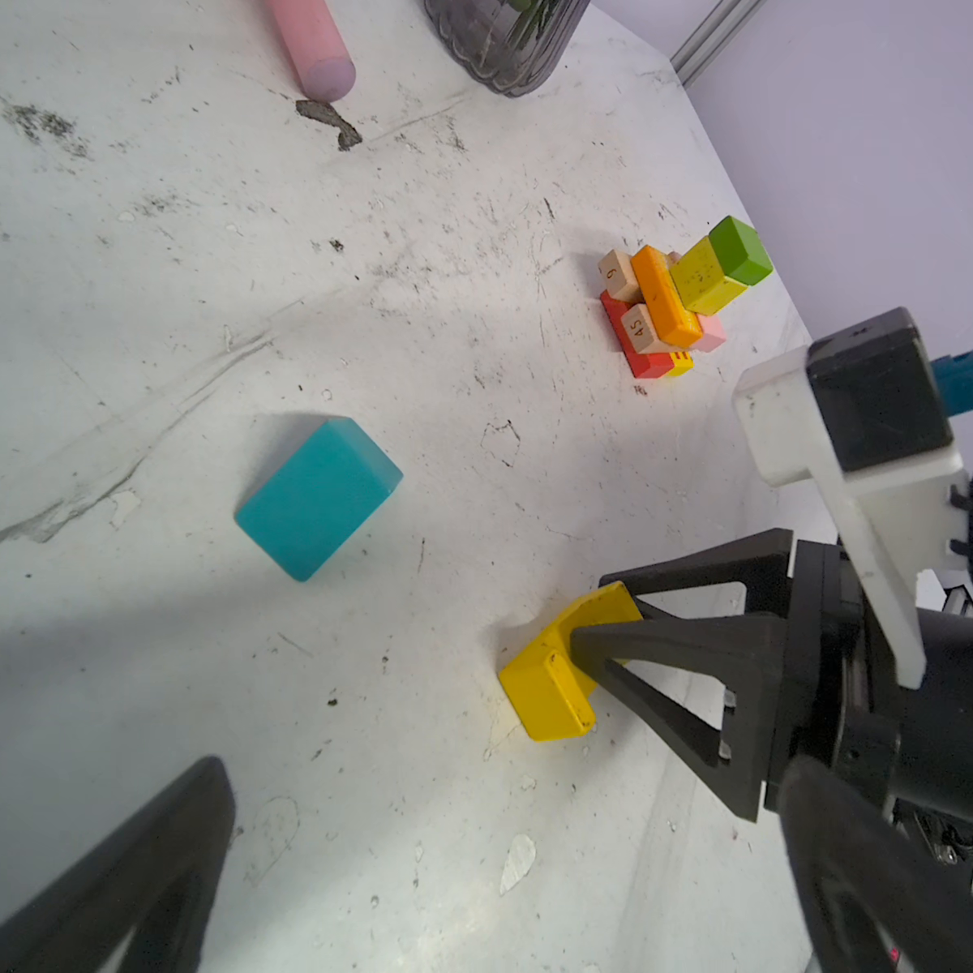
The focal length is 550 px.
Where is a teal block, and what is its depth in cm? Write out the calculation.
Pixel: (340, 477)
Edges: (285, 463), (354, 531)
Span in pixels = √((354 − 285)² + (531 − 463)²) = 97 px
True span ≈ 2.9 cm
Distance = focal length × true span / span in pixels = 550 × 2.9 / 97 = 16.4 cm
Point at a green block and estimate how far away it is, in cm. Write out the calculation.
Pixel: (739, 251)
Edges: (723, 219), (756, 284)
Span in pixels = √((756 − 723)² + (284 − 219)²) = 73 px
True span ≈ 4.0 cm
Distance = focal length × true span / span in pixels = 550 × 4.0 / 73 = 30.1 cm
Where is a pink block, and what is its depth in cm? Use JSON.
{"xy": [713, 339], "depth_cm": 35.7}
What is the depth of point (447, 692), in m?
0.20
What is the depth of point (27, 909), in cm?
6.4
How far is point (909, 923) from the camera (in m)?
0.07
